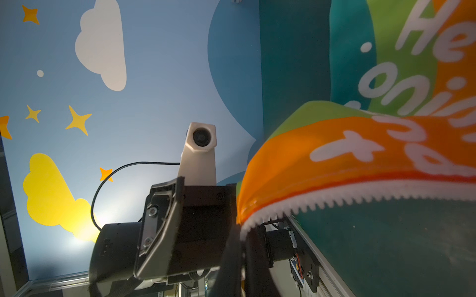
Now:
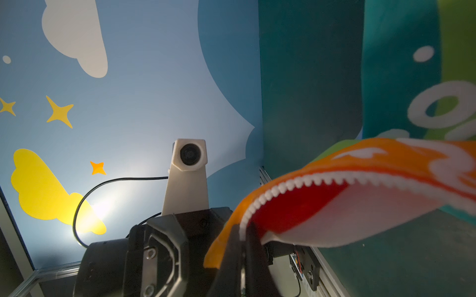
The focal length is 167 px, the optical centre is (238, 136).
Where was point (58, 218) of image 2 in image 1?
[61, 225]
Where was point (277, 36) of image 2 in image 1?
[275, 56]
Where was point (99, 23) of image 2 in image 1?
[122, 45]
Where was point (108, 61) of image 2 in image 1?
[126, 76]
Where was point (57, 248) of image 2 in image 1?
[55, 256]
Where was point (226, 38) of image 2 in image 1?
[231, 60]
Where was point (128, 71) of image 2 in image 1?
[143, 85]
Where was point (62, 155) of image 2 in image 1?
[74, 160]
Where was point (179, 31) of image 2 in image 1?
[190, 53]
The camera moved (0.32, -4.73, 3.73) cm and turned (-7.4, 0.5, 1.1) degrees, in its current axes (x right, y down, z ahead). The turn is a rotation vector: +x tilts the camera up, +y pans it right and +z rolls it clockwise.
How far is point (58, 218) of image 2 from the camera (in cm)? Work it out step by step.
Match in image 1: (61, 225)
Lens distortion: small, but non-square pixels can throw off triangulation
Depth by eye ≈ 64.1 cm
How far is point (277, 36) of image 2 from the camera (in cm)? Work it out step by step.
Match in image 1: (275, 56)
Lens distortion: small, but non-square pixels can throw off triangulation
Depth by eye ≈ 42.0 cm
